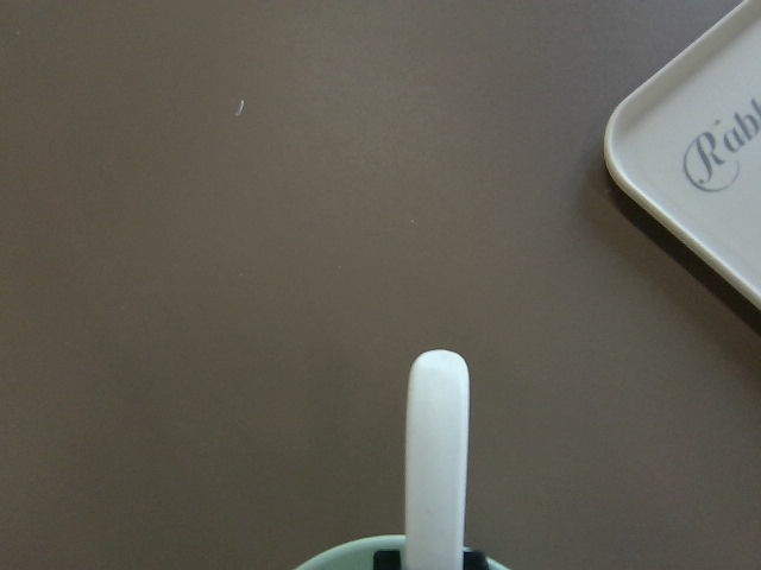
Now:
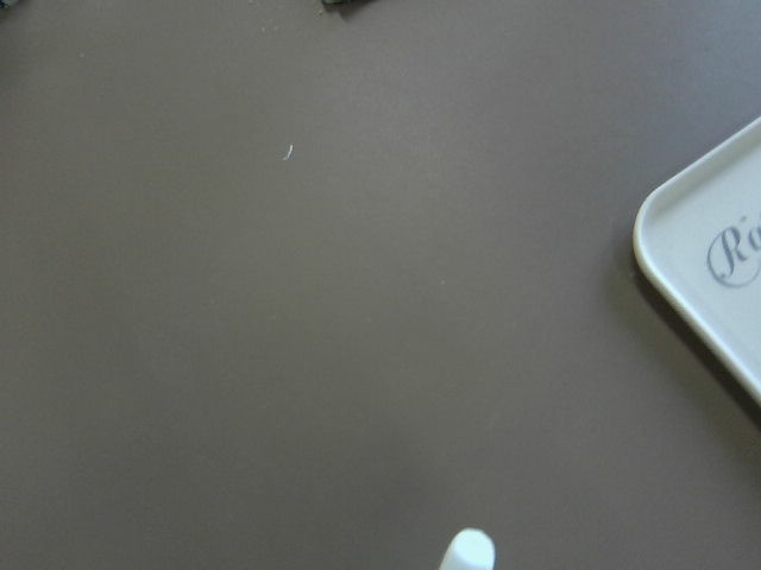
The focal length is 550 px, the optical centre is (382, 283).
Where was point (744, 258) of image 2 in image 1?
[722, 161]
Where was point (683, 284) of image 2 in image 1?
[661, 195]
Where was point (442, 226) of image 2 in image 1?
[407, 164]
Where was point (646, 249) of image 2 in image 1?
[619, 164]
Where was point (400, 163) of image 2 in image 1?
[357, 105]
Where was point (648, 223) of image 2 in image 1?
[619, 138]
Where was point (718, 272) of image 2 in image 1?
[696, 178]
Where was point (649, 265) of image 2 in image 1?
[625, 179]
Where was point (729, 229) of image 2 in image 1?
[703, 135]
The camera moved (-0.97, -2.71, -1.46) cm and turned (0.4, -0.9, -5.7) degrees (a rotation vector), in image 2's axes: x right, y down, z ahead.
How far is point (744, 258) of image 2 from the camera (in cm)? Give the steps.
Match in image 1: (722, 161)
Lens distortion: small
With the camera's turn undone = (722, 161) rotated by (-0.4, 0.9, 5.7) degrees = (744, 199)
Disparity in y = 199 - 258 = -59 px
Pixels from centre = 199 - 283 = -84 px
Depth = (focal length * move down - pixels from centre * move ahead) / disparity = (550 * (-2.71) - (-84) * (-1.46)) / (-59) = (-1490.5 - 122.64) / (-59) = -1613.14 / (-59) = 27.3 cm
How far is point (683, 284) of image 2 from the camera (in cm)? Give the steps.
Match in image 1: (661, 195)
Lens distortion: small
With the camera's turn undone = (661, 195) rotated by (-0.4, 0.9, 5.7) degrees = (679, 227)
Disparity in y = 227 - 284 = -57 px
Pixels from centre = 227 - 283 = -56 px
Depth = (focal length * move down - pixels from centre * move ahead) / disparity = (550 * (-2.71) - (-56) * (-1.46)) / (-57) = (-1490.5 - 81.76) / (-57) = -1572.26 / (-57) = 27.6 cm
